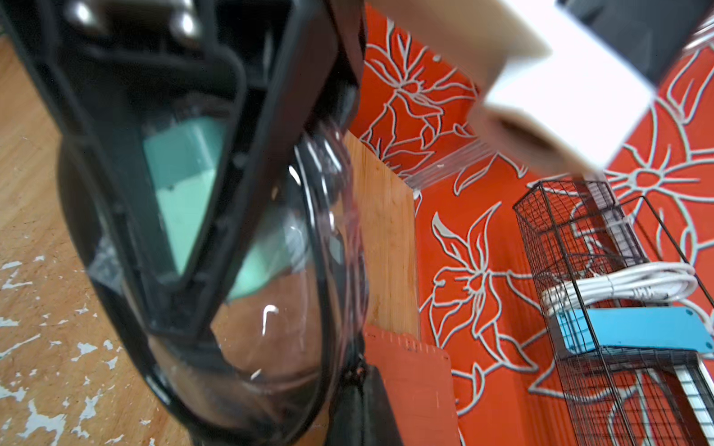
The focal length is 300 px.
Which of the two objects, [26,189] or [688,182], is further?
[688,182]

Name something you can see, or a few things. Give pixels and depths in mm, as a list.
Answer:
- teal plug (183,182): 70 mm

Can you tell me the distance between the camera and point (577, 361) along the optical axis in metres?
0.355

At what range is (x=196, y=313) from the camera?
0.077 metres

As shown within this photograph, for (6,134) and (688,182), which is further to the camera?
(688,182)

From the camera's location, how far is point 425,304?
28.04 inches

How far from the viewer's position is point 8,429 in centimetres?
23.0

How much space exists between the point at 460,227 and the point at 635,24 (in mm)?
707

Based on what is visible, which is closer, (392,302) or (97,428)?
(97,428)

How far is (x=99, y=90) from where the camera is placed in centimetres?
6.2

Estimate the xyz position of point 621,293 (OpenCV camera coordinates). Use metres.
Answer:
(0.342, 0.085, 0.387)

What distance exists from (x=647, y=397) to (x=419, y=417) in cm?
30.6

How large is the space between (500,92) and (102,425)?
1.204 feet

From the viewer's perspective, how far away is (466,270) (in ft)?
2.215

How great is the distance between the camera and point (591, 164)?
0.225 feet

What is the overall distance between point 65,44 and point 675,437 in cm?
61.1

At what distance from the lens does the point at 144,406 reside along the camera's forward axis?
0.945 ft

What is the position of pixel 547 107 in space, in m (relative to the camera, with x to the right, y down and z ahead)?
(0.042, -0.024, 0.065)
